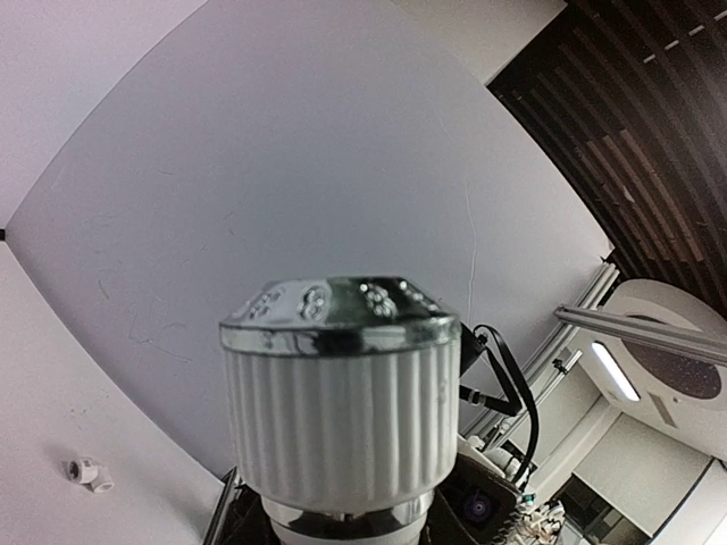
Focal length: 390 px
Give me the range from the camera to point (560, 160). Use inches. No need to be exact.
about 92 inches
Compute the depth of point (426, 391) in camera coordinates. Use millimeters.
about 62 millimeters
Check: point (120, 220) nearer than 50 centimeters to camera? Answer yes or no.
no
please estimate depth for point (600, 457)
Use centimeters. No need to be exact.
about 429 centimeters
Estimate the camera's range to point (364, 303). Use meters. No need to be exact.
about 0.06 meters
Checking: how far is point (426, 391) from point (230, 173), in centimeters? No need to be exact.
about 70 centimeters
